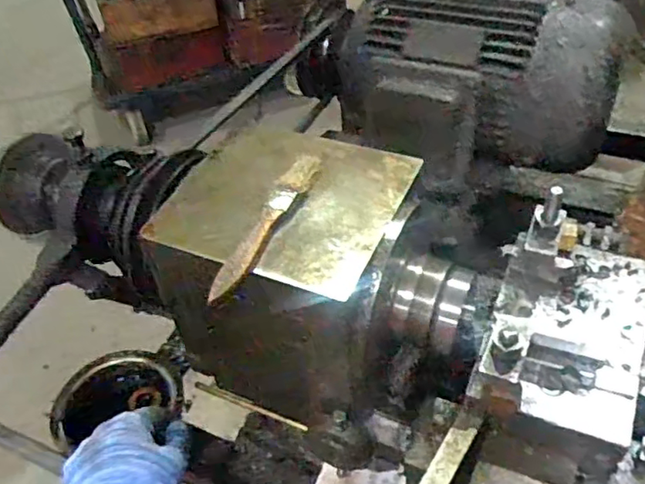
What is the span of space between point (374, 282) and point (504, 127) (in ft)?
1.056

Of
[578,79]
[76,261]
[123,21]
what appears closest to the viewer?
[76,261]

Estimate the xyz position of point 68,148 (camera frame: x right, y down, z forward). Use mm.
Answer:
(-229, -83, 546)

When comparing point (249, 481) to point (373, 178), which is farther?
point (249, 481)

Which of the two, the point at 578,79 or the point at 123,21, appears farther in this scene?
the point at 123,21

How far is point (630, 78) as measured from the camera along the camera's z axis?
1113 mm

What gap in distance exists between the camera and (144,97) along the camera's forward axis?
2.299 metres

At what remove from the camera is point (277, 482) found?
63.8 centimetres

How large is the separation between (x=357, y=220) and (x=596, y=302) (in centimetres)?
21.3

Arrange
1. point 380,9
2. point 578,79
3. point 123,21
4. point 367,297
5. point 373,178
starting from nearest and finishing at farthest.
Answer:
point 367,297 < point 373,178 < point 578,79 < point 380,9 < point 123,21

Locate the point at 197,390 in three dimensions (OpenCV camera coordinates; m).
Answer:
(-0.137, 0.164, 0.662)

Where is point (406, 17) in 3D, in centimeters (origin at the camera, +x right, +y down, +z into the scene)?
(9.5, -25.3, 69.7)

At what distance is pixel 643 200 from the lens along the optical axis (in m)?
0.596

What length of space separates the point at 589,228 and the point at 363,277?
281 millimetres

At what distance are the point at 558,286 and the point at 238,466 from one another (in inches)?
15.15

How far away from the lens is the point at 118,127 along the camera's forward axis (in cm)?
229.9

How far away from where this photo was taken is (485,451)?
1.466 ft

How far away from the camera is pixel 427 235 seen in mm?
697

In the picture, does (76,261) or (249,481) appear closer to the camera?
(76,261)

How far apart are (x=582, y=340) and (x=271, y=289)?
246mm

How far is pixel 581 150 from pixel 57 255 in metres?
0.542

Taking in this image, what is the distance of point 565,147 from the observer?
663mm

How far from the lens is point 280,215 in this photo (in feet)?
1.462
